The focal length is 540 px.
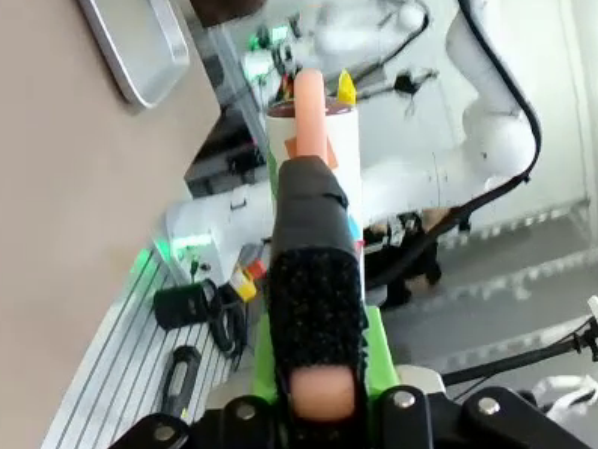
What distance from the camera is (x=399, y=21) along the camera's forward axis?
2.08 m

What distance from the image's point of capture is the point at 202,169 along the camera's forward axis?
8.005 ft

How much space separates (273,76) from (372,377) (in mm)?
2171

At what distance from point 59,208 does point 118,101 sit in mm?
238

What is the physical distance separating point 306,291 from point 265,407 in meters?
0.03

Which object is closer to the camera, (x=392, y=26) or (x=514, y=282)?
(x=392, y=26)

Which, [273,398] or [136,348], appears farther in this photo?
[136,348]

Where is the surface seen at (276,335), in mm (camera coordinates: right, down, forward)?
(-5, 22, 109)

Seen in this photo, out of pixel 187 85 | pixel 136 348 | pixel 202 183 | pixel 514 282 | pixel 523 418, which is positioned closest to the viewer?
pixel 523 418

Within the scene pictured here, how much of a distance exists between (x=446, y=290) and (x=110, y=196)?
3682 millimetres

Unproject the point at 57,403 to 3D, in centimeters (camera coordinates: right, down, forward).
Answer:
(-22.5, 16.8, 45.8)

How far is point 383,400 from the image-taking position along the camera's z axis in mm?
109

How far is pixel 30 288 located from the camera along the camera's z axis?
465mm

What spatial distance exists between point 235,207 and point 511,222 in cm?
386.5

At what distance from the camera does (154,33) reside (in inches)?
35.31

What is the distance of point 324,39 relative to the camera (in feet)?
6.96

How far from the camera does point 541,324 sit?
336.9 centimetres

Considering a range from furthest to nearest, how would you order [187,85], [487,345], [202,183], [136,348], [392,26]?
[487,345], [202,183], [392,26], [187,85], [136,348]

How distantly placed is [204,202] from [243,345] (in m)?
0.35

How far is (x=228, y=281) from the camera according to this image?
1.13 m

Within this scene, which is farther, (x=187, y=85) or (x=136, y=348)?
(x=187, y=85)

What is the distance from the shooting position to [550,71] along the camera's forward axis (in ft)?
12.20

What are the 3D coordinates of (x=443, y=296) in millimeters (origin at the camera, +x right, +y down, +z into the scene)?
(1085, 542, 3970)
